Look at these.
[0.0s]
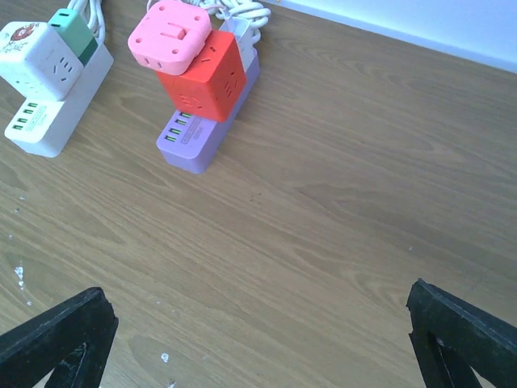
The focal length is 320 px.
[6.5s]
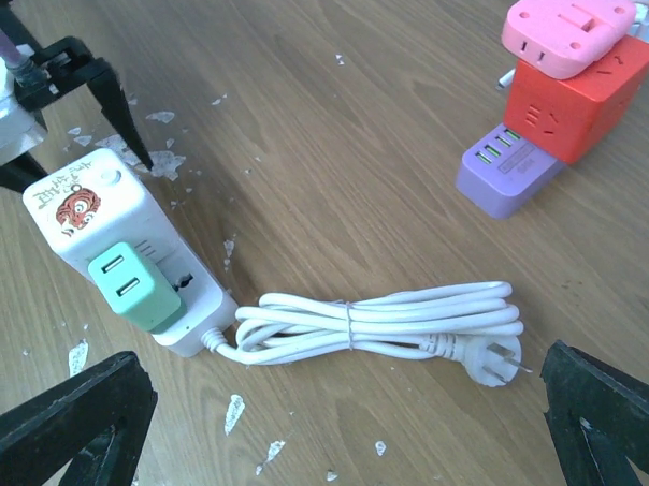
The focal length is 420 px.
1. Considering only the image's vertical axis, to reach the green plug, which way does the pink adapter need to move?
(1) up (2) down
2
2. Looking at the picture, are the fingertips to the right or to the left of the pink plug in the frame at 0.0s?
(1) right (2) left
1
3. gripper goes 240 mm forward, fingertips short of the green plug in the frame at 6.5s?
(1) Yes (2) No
2
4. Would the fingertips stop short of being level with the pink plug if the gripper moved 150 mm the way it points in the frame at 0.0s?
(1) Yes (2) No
1
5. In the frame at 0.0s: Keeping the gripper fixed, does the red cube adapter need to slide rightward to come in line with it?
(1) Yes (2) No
1
